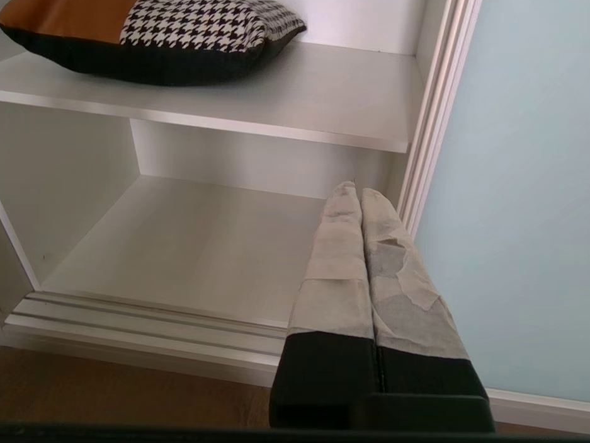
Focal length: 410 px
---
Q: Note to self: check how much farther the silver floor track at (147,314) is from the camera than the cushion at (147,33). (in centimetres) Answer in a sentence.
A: Behind the cushion at (147,33), at a greater camera distance, sits the silver floor track at (147,314), by 26.7 centimetres.
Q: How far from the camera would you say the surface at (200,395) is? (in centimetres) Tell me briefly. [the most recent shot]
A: The surface at (200,395) is at a depth of 82.2 centimetres.
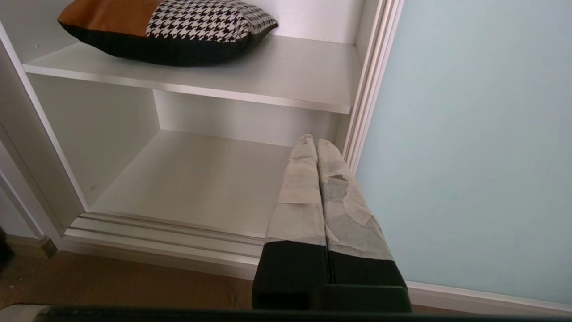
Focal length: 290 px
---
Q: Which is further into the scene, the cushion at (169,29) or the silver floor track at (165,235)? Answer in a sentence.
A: Of the cushion at (169,29) and the silver floor track at (165,235), the one sitting further away is the silver floor track.
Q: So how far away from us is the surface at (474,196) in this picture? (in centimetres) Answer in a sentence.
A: Along the camera's viewing axis, the surface at (474,196) is 55.9 centimetres out.
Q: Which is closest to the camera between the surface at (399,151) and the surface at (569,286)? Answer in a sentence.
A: Depth-wise, of the surface at (399,151) and the surface at (569,286), the nearer is the surface at (399,151).
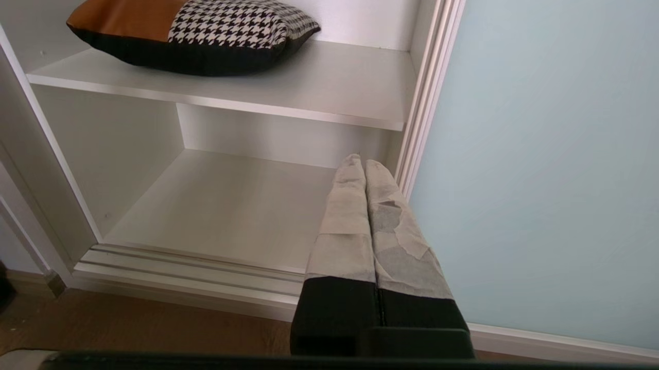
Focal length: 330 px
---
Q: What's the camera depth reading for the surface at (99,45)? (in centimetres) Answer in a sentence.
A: By my estimate, the surface at (99,45) is 62.6 centimetres from the camera.
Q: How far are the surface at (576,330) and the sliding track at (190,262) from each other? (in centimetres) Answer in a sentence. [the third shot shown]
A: The surface at (576,330) and the sliding track at (190,262) are 92.5 centimetres apart.
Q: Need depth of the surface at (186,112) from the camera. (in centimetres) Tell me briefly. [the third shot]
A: The surface at (186,112) is at a depth of 114.1 centimetres.
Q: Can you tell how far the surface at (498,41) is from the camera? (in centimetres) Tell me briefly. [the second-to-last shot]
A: The surface at (498,41) sits 40.0 centimetres from the camera.
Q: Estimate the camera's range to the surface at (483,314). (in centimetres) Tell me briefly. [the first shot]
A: The depth at the surface at (483,314) is 62.7 centimetres.
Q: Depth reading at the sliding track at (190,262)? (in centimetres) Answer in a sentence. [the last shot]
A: In camera coordinates, the sliding track at (190,262) has a depth of 86.1 centimetres.
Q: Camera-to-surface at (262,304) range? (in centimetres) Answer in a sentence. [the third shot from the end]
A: The image puts the surface at (262,304) at a depth of 90.9 centimetres.
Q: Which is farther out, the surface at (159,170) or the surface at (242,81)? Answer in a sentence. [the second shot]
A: Between the surface at (159,170) and the surface at (242,81), the object deeper in the scene is the surface at (159,170).
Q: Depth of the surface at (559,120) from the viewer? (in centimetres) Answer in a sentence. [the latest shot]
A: The camera's distance to the surface at (559,120) comes out to 45.3 centimetres.
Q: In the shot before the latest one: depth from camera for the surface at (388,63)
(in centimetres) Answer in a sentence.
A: Seen from the camera, the surface at (388,63) lies at a depth of 43.4 centimetres.
